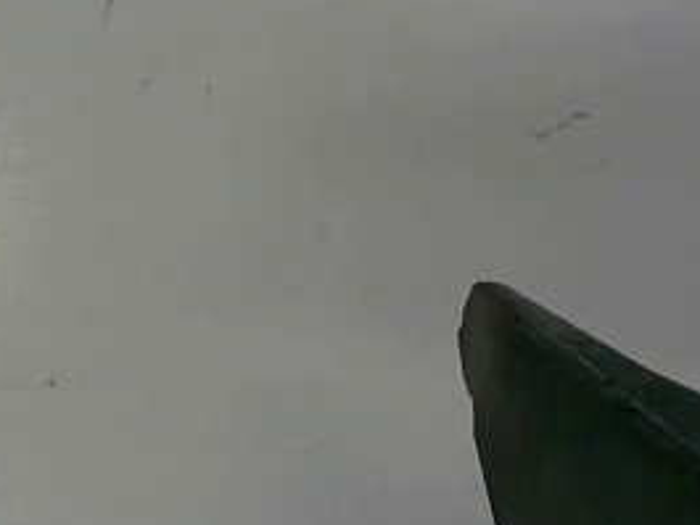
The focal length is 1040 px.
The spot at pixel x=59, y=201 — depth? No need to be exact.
32 centimeters
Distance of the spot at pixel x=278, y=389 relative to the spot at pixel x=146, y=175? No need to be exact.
8 centimeters
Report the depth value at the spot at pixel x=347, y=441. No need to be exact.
33 centimeters
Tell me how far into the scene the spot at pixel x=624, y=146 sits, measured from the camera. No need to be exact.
34 centimeters
